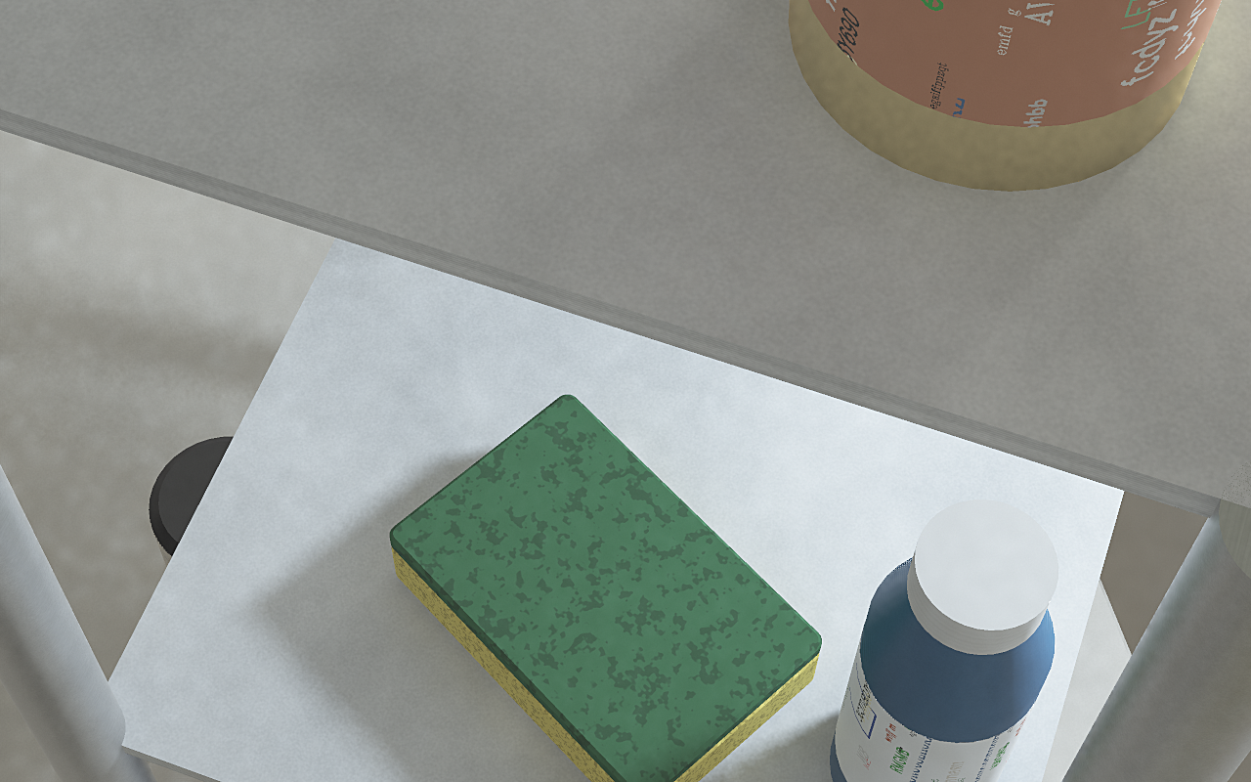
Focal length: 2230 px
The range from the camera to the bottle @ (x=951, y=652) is 47.2 centimeters.
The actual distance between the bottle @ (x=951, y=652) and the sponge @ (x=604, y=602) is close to 11.7 centimeters.
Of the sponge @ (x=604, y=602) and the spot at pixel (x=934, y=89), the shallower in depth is the spot at pixel (x=934, y=89).
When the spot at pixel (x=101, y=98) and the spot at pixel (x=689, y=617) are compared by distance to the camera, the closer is the spot at pixel (x=101, y=98).
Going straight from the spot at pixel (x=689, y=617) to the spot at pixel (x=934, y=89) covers 28.8 centimeters.
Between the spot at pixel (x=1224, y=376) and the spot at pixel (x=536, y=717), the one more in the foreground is the spot at pixel (x=1224, y=376).
